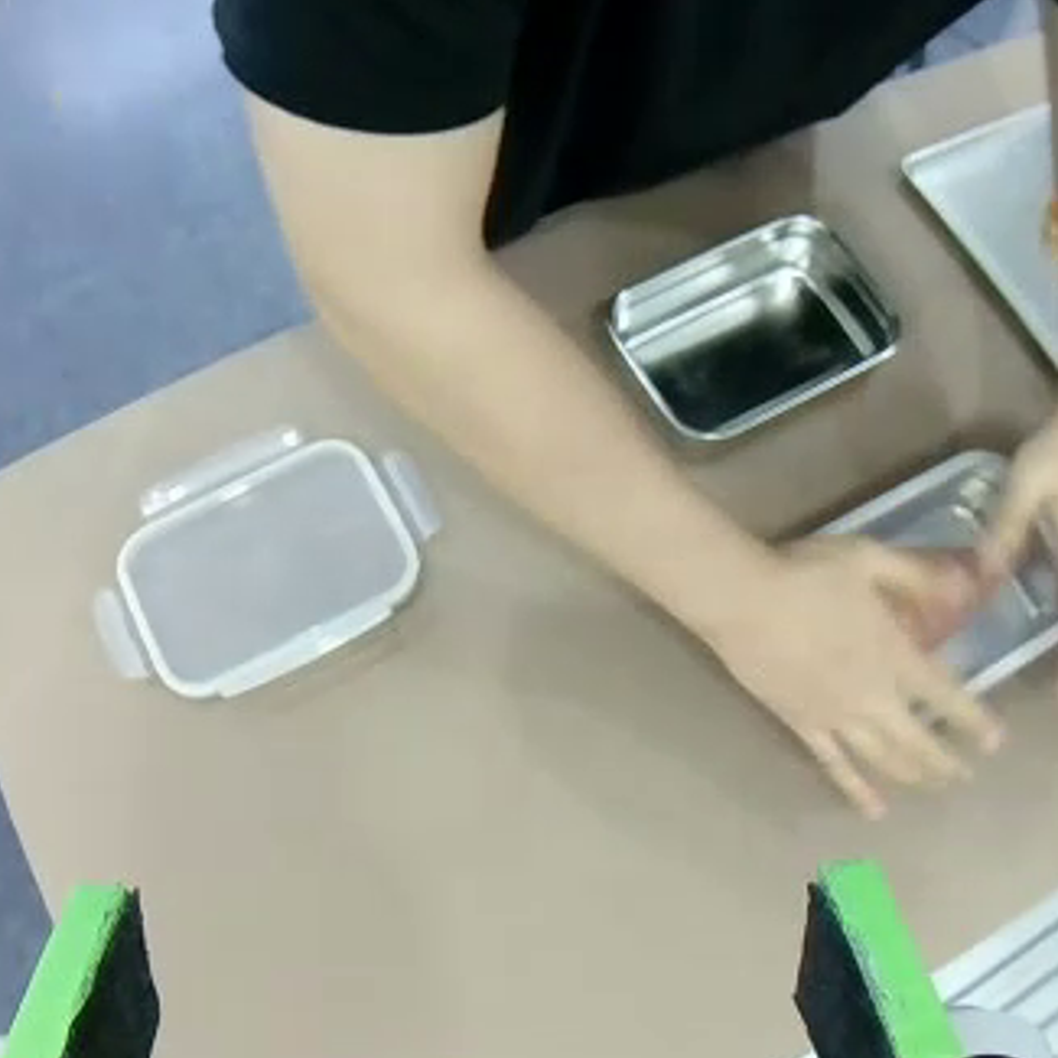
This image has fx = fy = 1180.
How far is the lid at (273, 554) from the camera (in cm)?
78.4
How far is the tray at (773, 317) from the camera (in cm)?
82.5
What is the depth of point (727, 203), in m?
0.864
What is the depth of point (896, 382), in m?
0.807
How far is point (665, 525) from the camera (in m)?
0.615
